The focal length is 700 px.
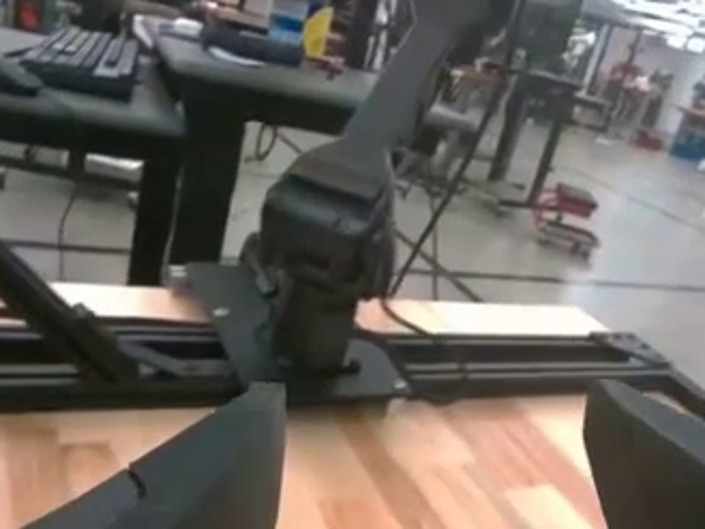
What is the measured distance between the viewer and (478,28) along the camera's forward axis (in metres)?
0.542

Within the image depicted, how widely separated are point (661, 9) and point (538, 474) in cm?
523.7

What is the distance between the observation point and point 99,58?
1.047 m

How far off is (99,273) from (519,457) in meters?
2.254

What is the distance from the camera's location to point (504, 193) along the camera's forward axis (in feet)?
15.254

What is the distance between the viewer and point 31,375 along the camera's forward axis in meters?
0.418

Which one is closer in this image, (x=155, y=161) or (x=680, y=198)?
(x=155, y=161)

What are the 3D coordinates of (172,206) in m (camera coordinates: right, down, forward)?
(-0.269, -0.086, 1.051)

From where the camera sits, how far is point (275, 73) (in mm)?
1033

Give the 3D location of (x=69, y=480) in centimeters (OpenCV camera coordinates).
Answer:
(-15.0, 11.5, 36.9)

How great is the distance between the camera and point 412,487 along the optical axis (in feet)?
1.418

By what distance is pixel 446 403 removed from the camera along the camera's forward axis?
537mm

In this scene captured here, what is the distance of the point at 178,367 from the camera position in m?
0.449

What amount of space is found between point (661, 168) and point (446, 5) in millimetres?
5214

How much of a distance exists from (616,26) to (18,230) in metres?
4.183

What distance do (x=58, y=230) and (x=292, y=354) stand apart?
8.360ft

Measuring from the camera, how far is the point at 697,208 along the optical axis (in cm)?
527.0

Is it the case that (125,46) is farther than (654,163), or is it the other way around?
(654,163)

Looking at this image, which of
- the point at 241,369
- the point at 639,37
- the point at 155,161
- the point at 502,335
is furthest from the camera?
the point at 639,37

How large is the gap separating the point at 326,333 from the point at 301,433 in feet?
0.236

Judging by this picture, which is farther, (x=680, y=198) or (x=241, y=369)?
(x=680, y=198)

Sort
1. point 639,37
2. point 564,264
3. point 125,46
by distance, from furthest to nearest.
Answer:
point 639,37
point 564,264
point 125,46

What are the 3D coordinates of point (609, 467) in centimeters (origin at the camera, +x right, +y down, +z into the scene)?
(3.6, 2.9, 9.5)
